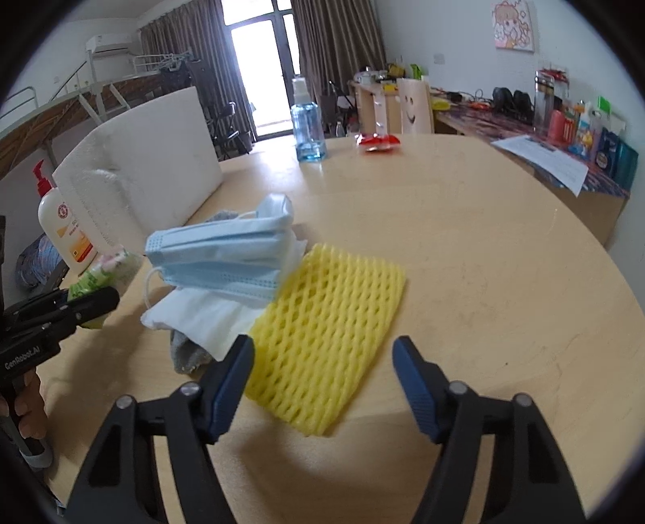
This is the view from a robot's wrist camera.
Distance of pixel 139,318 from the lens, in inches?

6.7 in

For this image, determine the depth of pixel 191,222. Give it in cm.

26.6 cm

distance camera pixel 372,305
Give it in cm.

13.7 cm

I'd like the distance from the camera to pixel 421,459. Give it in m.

0.085 m

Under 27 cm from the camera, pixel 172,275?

Yes

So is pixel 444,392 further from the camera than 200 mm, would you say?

No

